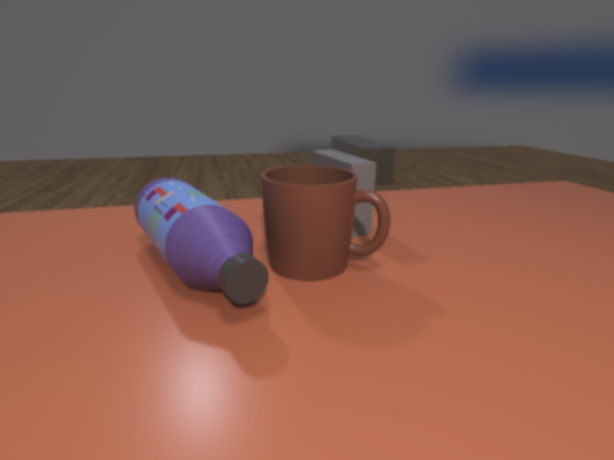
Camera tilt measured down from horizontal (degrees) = 21
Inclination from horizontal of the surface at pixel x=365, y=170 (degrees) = 89
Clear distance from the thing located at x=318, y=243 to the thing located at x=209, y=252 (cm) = 1.6
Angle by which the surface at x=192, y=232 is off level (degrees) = 46
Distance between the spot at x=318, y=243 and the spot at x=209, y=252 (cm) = 8.5
